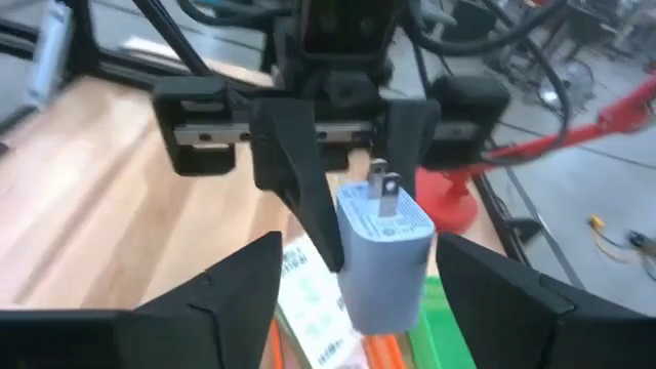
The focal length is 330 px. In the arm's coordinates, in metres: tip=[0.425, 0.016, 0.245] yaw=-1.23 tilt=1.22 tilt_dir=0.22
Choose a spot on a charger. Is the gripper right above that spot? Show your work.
Charger: at (385, 224)
Going straight down, the gripper lands at: (361, 243)
Offset right in the picture: about 0.007 m
Offset up in the picture: about 0.005 m
Picture right, in the arm's axes = (cos(yaw), sin(yaw)) = (cos(-1.23), sin(-1.23)) = (0.334, -0.942)
Picture up, in the arm's axes = (-sin(yaw), cos(yaw)) = (0.942, 0.334)
Move = offset right * picture right + offset up * picture up = 0.007 * (0.334, -0.942) + 0.005 * (0.942, 0.334) = (0.007, -0.005) m
Goal = tip + move = (0.425, 0.016) + (0.007, -0.005) = (0.432, 0.011) m
Length of the move = sqrt(0.007^2 + (-0.005)^2) = 0.009 m
Lined up (within 0.02 m)? 0.009 < 0.02, so yes
